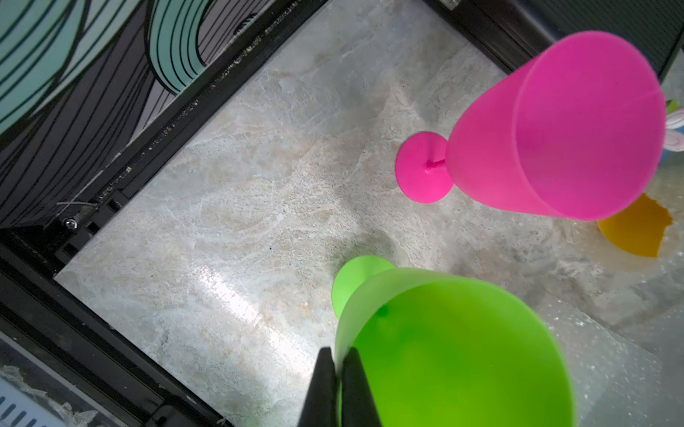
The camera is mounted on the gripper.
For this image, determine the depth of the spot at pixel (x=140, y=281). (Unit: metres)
around 0.243 metres

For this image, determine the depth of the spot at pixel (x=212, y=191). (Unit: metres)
around 0.246 metres

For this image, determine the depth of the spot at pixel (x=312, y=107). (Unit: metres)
around 0.258 metres

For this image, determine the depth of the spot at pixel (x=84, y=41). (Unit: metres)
around 0.160 metres

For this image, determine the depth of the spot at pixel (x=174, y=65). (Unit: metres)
around 0.238 metres

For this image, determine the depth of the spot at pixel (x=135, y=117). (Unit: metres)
around 0.244 metres

